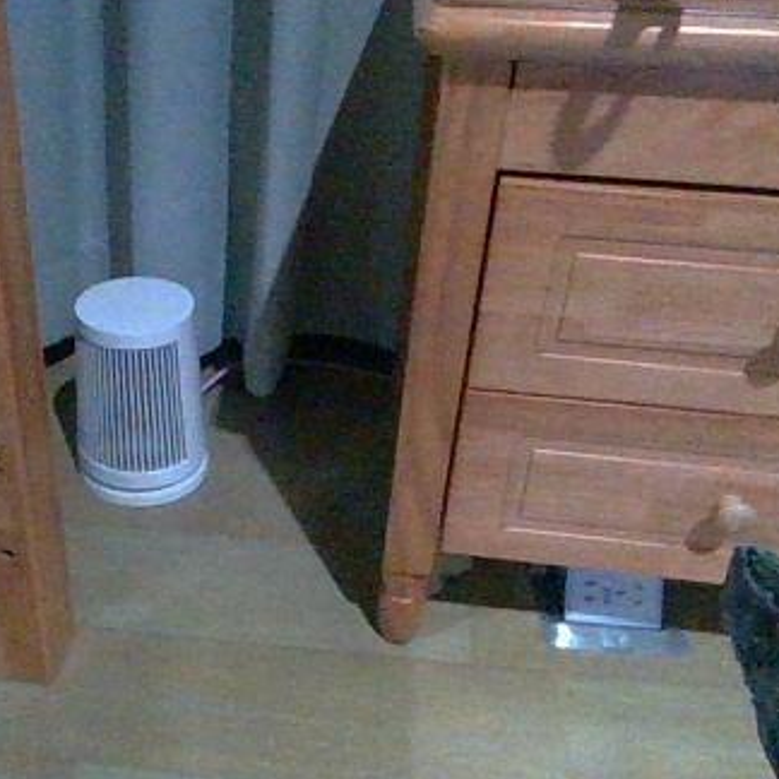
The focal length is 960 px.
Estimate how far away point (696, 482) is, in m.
0.63
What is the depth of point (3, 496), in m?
0.62
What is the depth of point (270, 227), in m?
0.90
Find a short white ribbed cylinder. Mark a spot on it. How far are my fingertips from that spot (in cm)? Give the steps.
Where the fingertips would meet: at (352, 545), depth ≈ 10.2 cm
Short white ribbed cylinder: at (143, 448), depth ≈ 90.2 cm
Forward = object depth - fingertip depth = 90.2 - 10.2 = 80.0 cm
Right of the fingertips ≈ -11.5 cm
Down from the fingertips ≈ 5.4 cm
Total distance = √(forward² + right² + down²) = √(80.0² + (-11.5)² + 5.4²) = 81.0 cm
